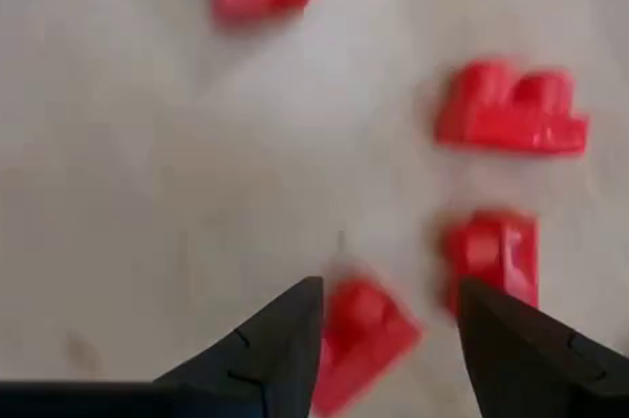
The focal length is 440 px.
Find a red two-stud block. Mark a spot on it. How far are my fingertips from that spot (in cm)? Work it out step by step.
Where the fingertips would meet: at (393, 290), depth ≈ 10.9 cm
Red two-stud block: at (506, 108), depth ≈ 19.3 cm
Forward = object depth - fingertip depth = 19.3 - 10.9 = 8.4 cm
Right of the fingertips ≈ 5.8 cm
Down from the fingertips ≈ -6.6 cm
Straight-line distance = sqrt(forward^2 + right^2 + down^2) = sqrt(8.4^2 + 5.8^2 + (-6.6)^2) = 12.2 cm
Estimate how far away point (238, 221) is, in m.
0.20
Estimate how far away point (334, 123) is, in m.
0.21
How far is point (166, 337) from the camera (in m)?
0.21
